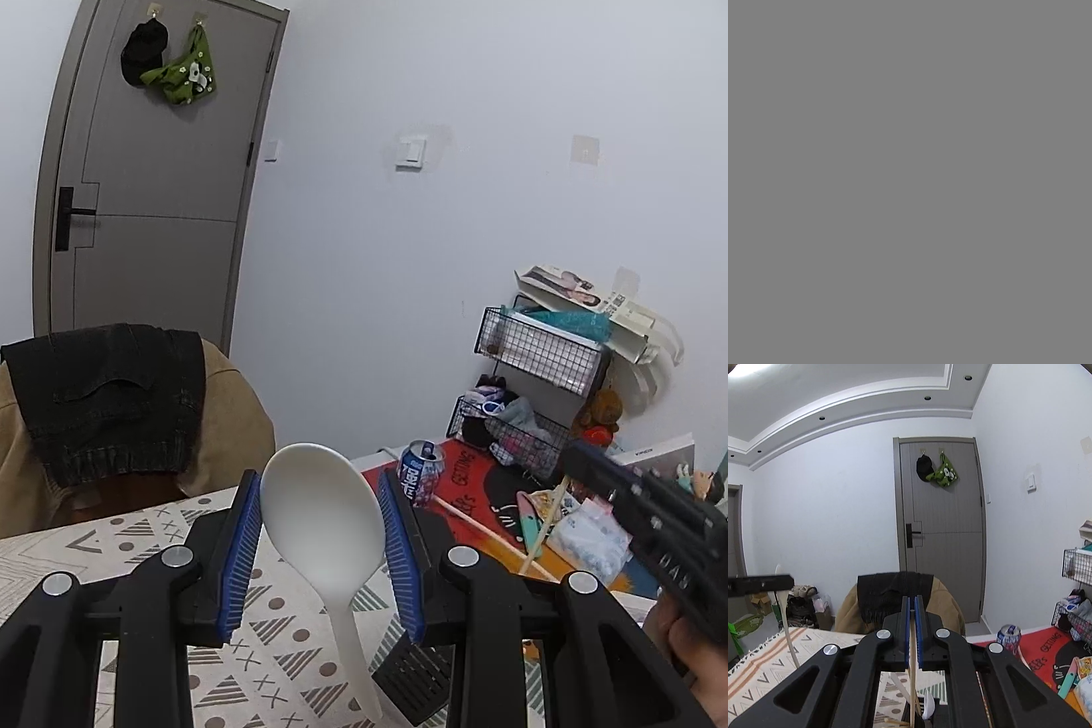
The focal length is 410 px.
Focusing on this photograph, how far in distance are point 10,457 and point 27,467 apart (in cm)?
3.0

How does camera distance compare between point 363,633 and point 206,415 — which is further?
point 206,415

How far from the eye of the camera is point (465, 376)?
1.01 metres

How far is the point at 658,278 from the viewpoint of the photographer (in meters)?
0.65

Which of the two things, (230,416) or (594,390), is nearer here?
(230,416)

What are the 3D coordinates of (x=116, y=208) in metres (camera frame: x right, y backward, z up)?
(-0.896, -1.230, 0.593)

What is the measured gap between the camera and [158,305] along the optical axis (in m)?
1.52

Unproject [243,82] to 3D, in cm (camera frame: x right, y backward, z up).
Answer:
(-46.3, -135.4, 118.3)

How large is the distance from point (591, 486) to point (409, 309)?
947mm

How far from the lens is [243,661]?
0.29 meters

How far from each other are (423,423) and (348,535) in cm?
102.3

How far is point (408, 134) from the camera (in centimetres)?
102.9

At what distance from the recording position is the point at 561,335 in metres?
0.67

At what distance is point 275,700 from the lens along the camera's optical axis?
26.4 centimetres

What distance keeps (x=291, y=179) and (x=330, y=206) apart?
0.26 metres

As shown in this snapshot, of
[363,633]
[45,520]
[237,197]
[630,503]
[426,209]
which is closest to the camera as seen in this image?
[630,503]

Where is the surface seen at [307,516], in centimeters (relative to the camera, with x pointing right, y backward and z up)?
(-1.6, -11.3, -4.5)

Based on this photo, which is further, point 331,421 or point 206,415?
point 331,421

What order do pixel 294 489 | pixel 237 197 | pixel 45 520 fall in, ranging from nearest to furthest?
pixel 294 489, pixel 45 520, pixel 237 197

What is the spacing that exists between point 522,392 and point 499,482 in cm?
24.5

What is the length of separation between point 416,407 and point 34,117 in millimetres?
1599

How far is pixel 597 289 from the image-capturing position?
0.69m

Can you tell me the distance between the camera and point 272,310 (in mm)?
1562
